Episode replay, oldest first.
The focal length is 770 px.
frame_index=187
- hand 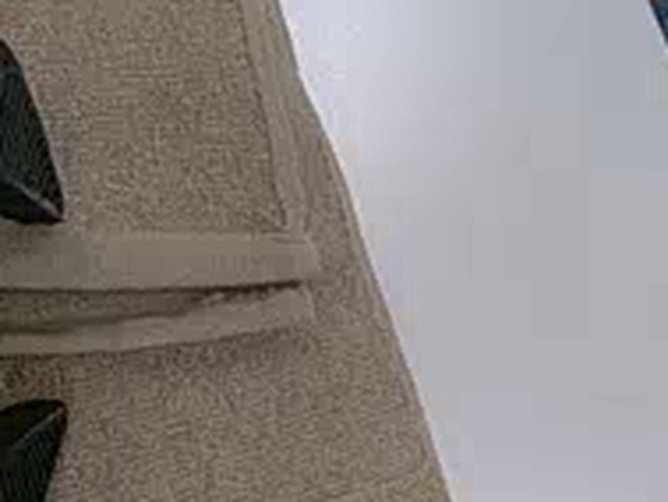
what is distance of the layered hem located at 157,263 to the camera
0.219 meters
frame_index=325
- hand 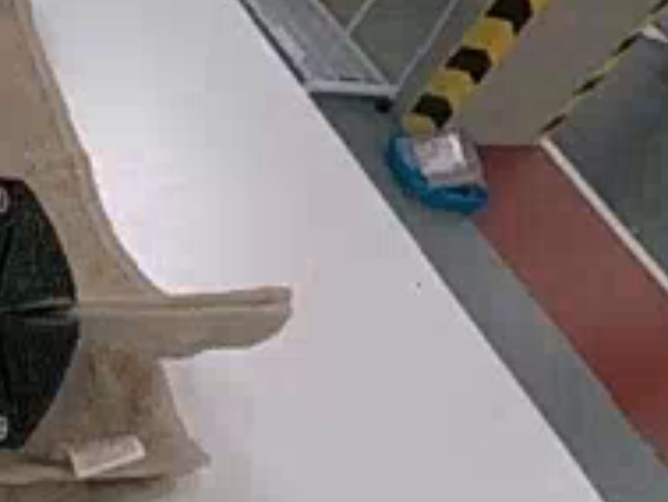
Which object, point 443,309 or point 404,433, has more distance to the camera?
point 443,309
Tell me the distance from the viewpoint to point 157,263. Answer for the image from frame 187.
0.219 meters
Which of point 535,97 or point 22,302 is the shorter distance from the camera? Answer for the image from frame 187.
point 22,302
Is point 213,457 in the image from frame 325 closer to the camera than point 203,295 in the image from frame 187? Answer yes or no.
no
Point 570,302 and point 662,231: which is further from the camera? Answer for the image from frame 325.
point 662,231
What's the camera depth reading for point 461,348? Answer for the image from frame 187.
0.280 meters
